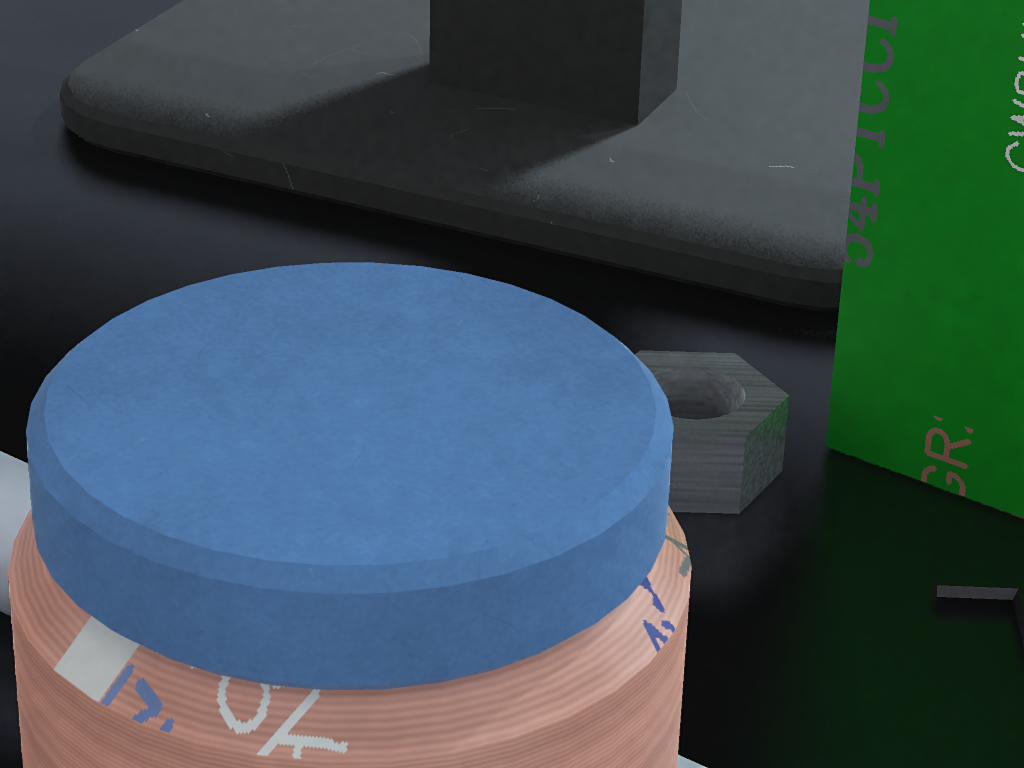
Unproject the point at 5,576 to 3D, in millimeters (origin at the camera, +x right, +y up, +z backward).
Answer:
(-85, -32, -444)

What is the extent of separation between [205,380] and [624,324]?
0.906 ft

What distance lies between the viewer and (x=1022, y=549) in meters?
0.489

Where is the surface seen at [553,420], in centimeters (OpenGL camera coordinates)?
(0.4, -0.4, -28.6)

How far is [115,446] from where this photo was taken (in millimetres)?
279

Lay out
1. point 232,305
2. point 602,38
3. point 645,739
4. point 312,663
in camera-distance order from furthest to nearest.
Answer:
point 602,38, point 232,305, point 645,739, point 312,663

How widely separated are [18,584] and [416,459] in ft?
0.156

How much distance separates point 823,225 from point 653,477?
0.312 metres

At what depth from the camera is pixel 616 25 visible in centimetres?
61.9

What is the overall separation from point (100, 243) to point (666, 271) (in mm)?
125

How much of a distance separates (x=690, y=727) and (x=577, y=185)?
0.190 metres

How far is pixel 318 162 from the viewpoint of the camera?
606 mm

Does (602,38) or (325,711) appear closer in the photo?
(325,711)

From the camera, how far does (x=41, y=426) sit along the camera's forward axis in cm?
28.3

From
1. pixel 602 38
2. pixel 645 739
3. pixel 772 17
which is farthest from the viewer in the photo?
pixel 772 17

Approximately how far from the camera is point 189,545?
263 millimetres

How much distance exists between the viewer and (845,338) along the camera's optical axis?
505 millimetres

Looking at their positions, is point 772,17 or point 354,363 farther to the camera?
point 772,17

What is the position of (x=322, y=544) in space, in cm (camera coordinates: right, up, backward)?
(-1.9, -1.6, -26.3)

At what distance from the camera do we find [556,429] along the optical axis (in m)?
0.284

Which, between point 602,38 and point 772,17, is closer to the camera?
point 602,38

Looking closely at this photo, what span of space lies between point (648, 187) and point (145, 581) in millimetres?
345

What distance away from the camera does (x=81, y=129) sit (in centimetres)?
63.2
